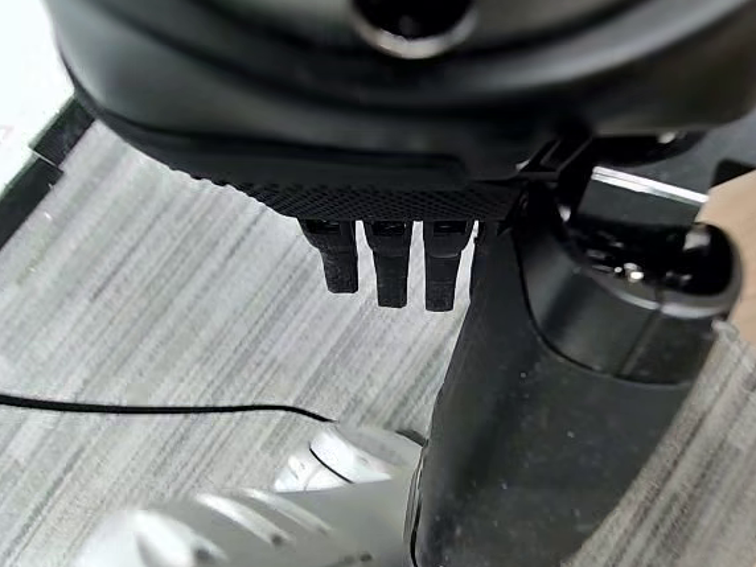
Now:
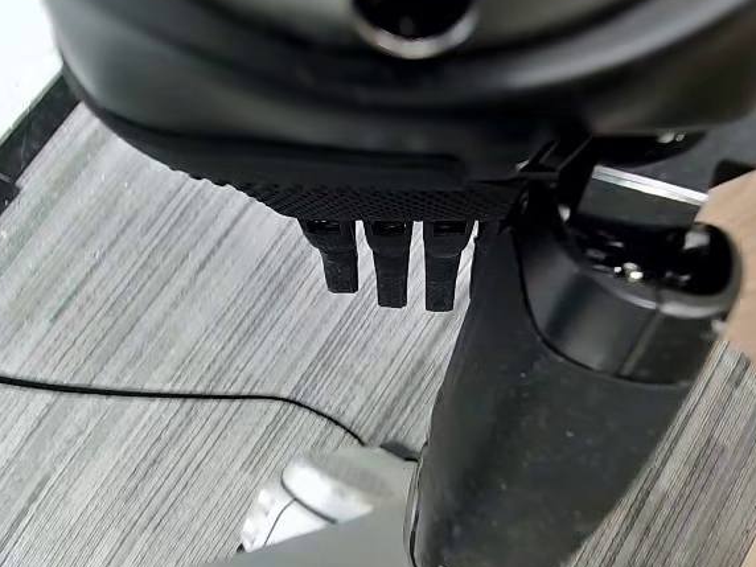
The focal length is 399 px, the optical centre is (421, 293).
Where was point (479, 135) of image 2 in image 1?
on the gripper
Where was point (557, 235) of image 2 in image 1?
on the gripper
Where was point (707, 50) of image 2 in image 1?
on the gripper
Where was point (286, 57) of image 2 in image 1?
on the gripper
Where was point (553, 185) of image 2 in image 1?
on the gripper
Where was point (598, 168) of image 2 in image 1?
on the gripper
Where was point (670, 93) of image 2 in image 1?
on the gripper
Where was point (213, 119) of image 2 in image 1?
on the gripper
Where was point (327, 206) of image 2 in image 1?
on the gripper
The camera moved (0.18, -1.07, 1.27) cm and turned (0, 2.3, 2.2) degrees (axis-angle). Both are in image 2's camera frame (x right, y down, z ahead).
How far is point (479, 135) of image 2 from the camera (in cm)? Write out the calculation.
Same point in image 1: it moves with the camera, so can't triangulate
Estimated depth ≈ 4.8 cm
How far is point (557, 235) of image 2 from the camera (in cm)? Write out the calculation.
Same point in image 1: it moves with the camera, so can't triangulate
Estimated depth ≈ 5.0 cm
